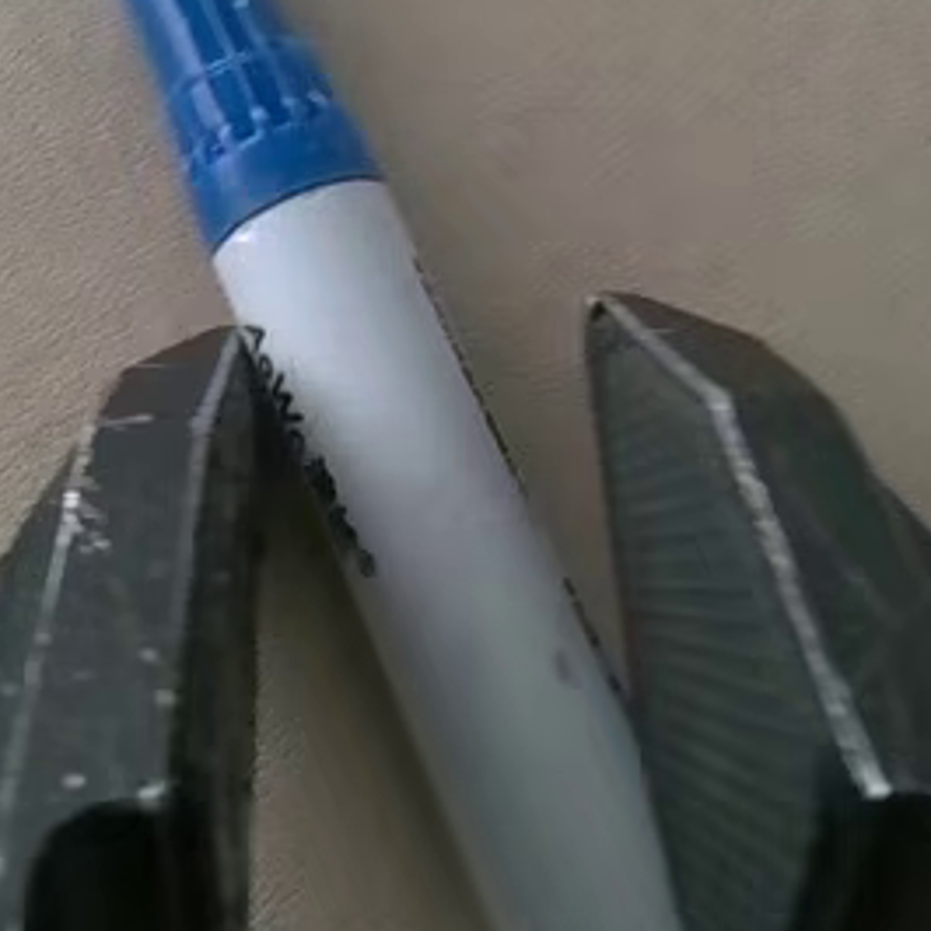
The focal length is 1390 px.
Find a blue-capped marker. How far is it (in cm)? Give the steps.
Position in the image: (509, 708)
Edges: (335, 529), (503, 458)
Size in the image = sqrt((503 - 335)^2 + (529 - 458)^2) = 182 px
Actual size ≈ 1.3 cm
Distance from the camera = focal length * actual size / size in the image = 1390 * 1.3 / 182 = 9.9 cm
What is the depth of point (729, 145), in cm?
10.8
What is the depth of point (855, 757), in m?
0.060
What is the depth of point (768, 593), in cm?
6.9
